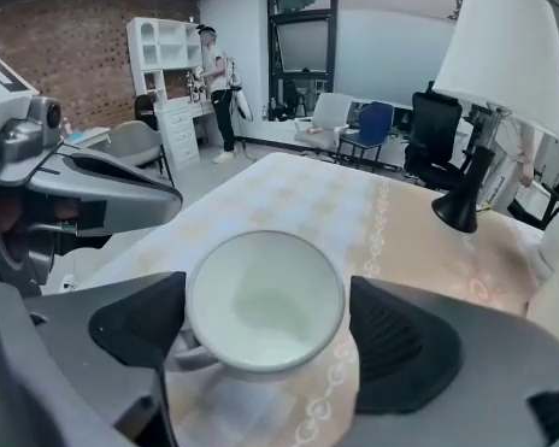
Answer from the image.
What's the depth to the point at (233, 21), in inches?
59.2 in
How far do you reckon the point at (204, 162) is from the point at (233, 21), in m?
2.100 m
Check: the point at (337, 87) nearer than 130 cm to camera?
No
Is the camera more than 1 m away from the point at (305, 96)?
Yes
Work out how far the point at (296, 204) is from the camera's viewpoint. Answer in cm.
29.6 cm
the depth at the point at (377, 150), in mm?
1760 mm
